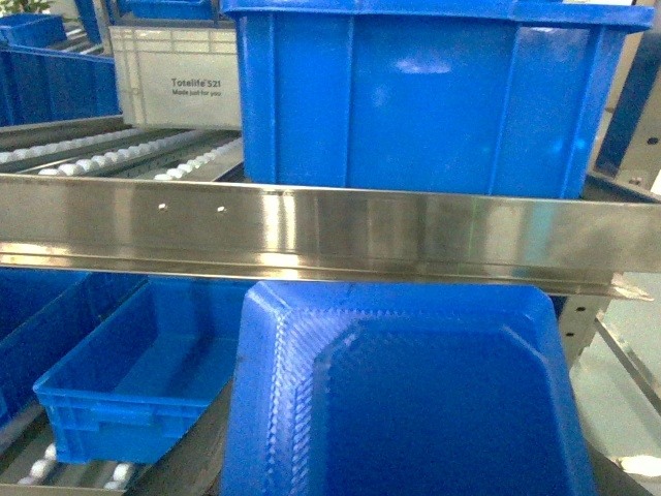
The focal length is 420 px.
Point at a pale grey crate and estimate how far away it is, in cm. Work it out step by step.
Pixel: (176, 76)
Opposite edges: (174, 27), (174, 126)
Size in pixels = 126 - 27 = 99 px
True size ≈ 21.8 cm
Depth = focal length × true size / size in pixels = 420 × 21.8 / 99 = 92.5 cm
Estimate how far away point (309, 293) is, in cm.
8.1
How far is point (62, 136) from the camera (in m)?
0.845
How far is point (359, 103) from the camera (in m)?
0.364
